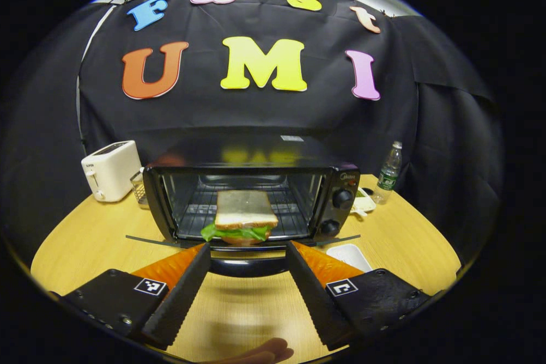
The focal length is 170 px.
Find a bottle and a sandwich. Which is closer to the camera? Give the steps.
Bottle: pixel (388, 176), depth ~ 37.4 cm
Sandwich: pixel (243, 225), depth ~ 25.2 cm
Comparison: 25.2 < 37.4
Closer to the camera: sandwich
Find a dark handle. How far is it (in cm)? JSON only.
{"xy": [265, 266], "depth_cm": 16.2}
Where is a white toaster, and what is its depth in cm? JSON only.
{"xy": [112, 165], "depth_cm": 36.5}
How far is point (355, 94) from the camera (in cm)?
56.3
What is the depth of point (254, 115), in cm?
60.1
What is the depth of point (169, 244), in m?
0.293
